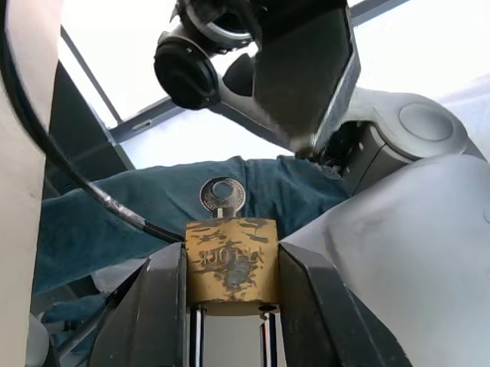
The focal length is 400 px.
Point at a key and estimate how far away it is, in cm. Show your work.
Position in the image: (222, 195)
Edge pixels: (200, 196), (245, 196)
Apparent size = 245 - 200 = 45 px
True size ≈ 1.2 cm
Distance from the camera = focal length * true size / apparent size = 400 * 1.2 / 45 = 10.7 cm
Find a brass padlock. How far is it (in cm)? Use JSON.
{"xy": [230, 264], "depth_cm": 9.5}
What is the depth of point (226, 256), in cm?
9.6
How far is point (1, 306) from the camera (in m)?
0.209
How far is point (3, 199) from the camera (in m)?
0.246
